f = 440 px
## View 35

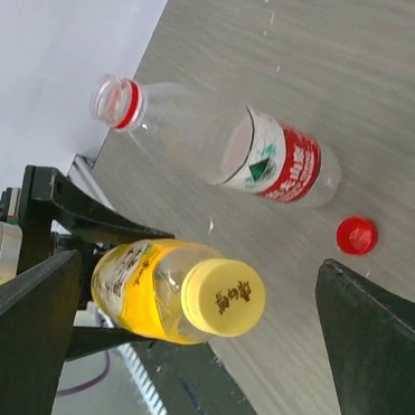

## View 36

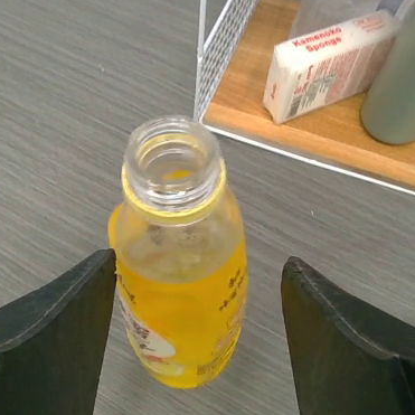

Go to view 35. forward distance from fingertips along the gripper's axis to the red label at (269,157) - 5.9 in.
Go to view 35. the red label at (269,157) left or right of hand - Right.
